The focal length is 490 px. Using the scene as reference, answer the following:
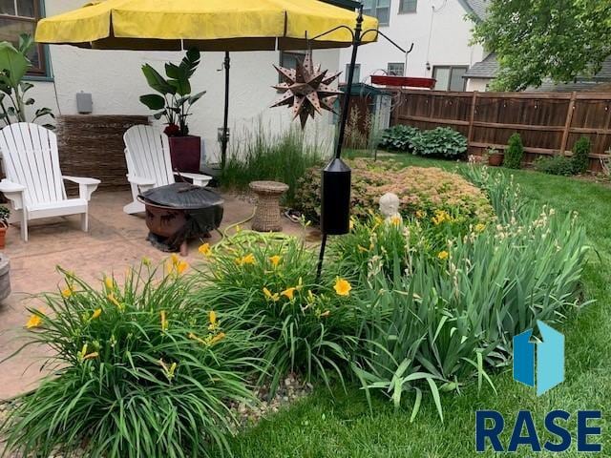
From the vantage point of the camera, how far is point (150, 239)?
4.34 m

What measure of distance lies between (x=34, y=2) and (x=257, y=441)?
5.78 m

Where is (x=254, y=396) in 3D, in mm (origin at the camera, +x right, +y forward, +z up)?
(-213, 2049, -699)

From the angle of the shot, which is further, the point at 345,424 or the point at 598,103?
the point at 598,103

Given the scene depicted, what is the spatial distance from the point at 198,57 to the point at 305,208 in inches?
92.1

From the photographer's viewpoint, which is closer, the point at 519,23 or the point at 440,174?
the point at 440,174

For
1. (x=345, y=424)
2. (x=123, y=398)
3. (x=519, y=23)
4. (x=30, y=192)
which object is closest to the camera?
(x=123, y=398)

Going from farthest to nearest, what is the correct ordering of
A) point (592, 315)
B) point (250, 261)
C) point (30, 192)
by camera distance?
point (30, 192) → point (592, 315) → point (250, 261)

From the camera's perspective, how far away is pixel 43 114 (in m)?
5.56

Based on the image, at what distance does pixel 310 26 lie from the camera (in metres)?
4.00

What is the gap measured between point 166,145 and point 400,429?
421cm

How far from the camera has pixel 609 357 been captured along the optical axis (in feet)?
8.93

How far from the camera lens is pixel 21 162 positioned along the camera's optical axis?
179 inches

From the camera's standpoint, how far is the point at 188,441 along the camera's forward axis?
190cm

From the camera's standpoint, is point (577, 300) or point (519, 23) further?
point (519, 23)

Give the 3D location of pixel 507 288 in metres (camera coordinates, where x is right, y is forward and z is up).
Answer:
(1.10, 2.69, -0.33)

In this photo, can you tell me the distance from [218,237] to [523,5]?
1203 centimetres

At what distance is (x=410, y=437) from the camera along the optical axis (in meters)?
2.05

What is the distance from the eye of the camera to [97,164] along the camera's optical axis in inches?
240

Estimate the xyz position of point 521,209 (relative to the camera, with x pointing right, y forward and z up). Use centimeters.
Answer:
(205, 466, 19)

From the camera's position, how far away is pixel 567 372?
2.58 m

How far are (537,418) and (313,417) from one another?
1.00 meters

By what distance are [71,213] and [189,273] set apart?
1533 millimetres
